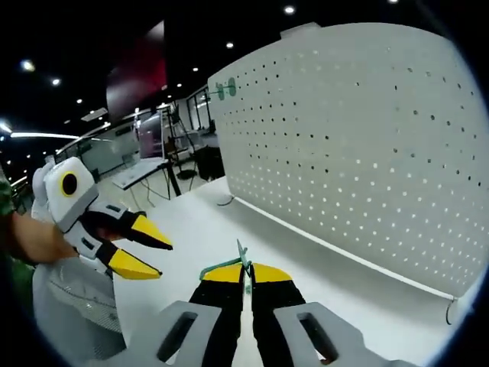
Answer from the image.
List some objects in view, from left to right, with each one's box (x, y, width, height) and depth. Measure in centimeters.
- white desk: [112, 158, 56, 32]; 59.6 cm
- computer monitor: [137, 110, 27, 49]; 70.5 cm
- black tripod: [169, 106, 28, 74]; 268.1 cm

